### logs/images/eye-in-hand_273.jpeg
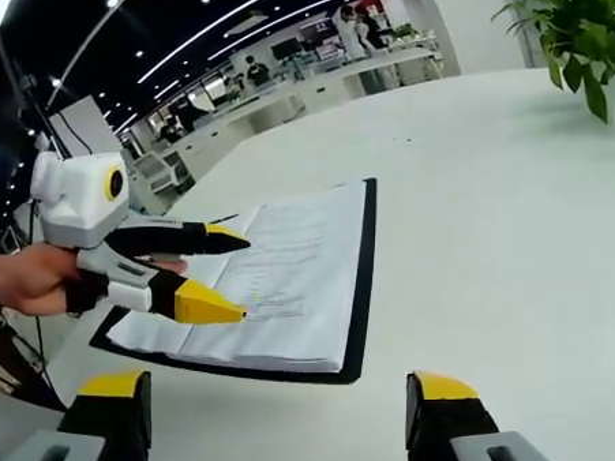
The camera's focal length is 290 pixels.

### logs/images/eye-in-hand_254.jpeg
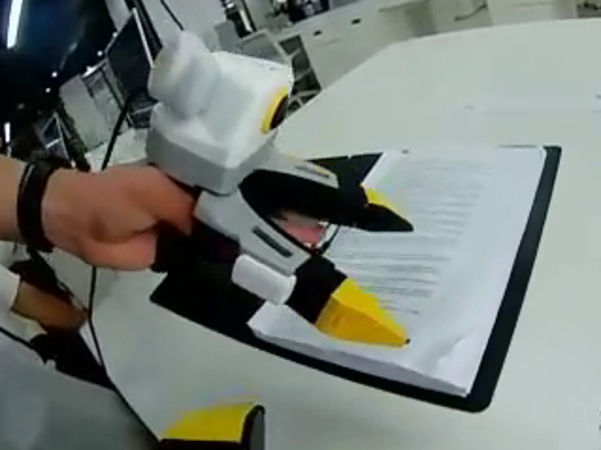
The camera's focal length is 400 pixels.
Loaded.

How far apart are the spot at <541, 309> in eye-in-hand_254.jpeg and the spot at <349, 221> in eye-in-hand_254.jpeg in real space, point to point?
Roughly 153 mm.

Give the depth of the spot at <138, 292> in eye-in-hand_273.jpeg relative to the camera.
Roughly 165 mm.

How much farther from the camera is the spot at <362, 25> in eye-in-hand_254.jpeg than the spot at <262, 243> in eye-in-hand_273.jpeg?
2143 mm.

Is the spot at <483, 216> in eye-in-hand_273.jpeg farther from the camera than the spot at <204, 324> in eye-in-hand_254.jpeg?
No.

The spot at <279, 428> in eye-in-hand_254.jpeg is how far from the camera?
Roughly 276 mm.

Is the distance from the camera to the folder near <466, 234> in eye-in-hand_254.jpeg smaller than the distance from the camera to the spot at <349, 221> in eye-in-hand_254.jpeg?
No.

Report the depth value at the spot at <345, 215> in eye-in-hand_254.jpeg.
Roughly 280 mm.

